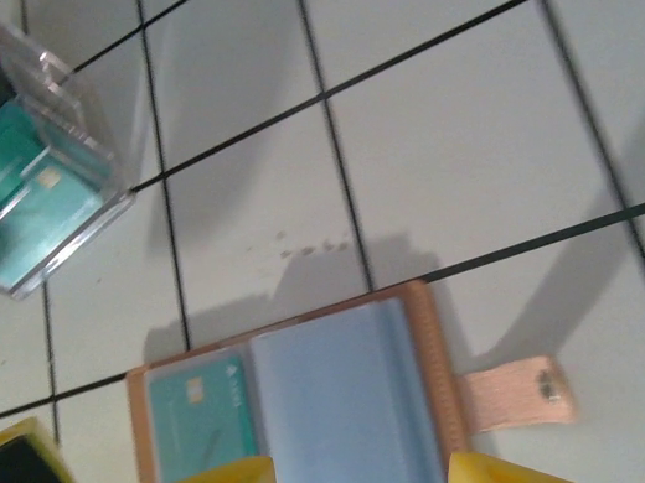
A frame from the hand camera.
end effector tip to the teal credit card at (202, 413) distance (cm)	15.1
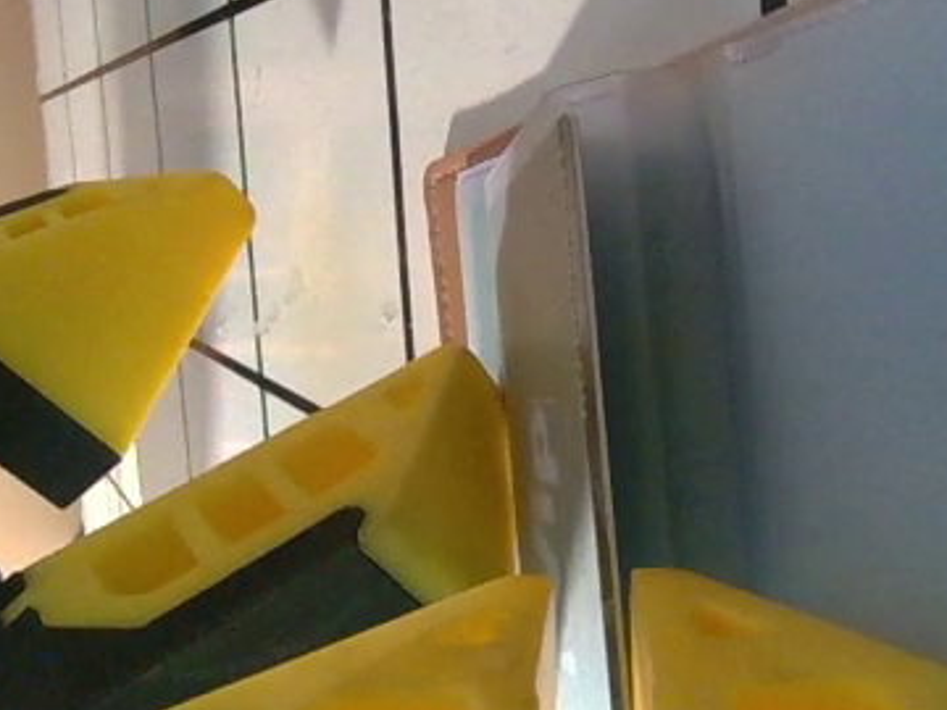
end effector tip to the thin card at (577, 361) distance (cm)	2.7
